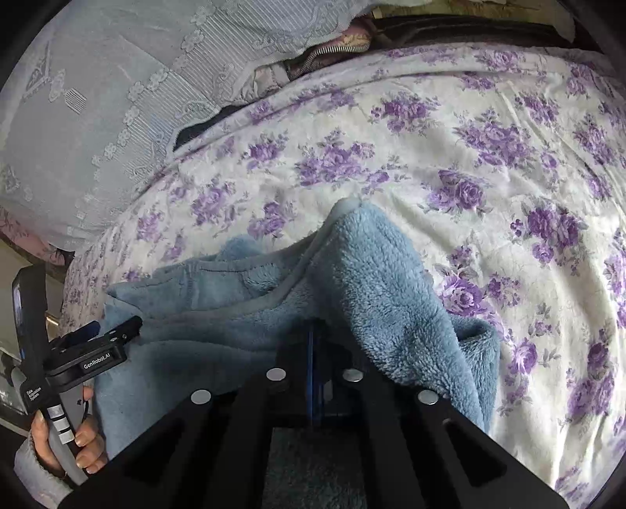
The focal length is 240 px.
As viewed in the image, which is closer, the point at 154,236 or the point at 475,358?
the point at 475,358

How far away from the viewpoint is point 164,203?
0.331 m

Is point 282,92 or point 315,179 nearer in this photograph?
point 315,179

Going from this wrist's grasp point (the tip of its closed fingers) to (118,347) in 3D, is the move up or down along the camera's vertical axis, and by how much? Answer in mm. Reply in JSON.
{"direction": "down", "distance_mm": 30}

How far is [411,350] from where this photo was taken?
0.263ft

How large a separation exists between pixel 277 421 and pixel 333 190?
16.7 cm

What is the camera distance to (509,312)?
9.9cm

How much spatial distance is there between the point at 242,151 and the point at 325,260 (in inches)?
9.16

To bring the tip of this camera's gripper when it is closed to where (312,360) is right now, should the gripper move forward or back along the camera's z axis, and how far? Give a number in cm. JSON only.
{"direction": "back", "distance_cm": 4.1}

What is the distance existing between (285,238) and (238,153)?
15.9 cm

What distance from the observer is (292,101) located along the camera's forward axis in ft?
0.801

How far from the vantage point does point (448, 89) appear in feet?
0.531

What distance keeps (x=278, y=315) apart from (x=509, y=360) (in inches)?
5.14

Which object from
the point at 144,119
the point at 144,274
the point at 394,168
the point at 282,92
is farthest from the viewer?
the point at 144,119

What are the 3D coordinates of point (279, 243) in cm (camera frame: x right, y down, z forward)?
(-2.8, -1.9, 19.3)

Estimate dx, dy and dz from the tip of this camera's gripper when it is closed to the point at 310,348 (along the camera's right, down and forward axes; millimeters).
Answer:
(-3, -3, -34)

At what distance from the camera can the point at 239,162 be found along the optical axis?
26.4 centimetres

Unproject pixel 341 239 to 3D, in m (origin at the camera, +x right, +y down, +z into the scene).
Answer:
(0.011, -0.011, 0.098)

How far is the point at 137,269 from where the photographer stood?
0.982 feet

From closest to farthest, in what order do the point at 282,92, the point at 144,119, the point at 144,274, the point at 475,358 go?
the point at 475,358, the point at 282,92, the point at 144,274, the point at 144,119

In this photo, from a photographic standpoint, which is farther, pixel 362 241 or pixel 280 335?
pixel 280 335

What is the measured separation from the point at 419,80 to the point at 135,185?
67.3cm

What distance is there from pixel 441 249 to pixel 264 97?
16.31 inches

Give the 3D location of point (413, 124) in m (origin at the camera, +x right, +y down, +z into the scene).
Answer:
(0.088, -0.126, 0.174)

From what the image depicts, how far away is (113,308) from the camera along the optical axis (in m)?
0.195

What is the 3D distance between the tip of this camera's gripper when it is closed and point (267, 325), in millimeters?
28

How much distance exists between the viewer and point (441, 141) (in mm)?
158
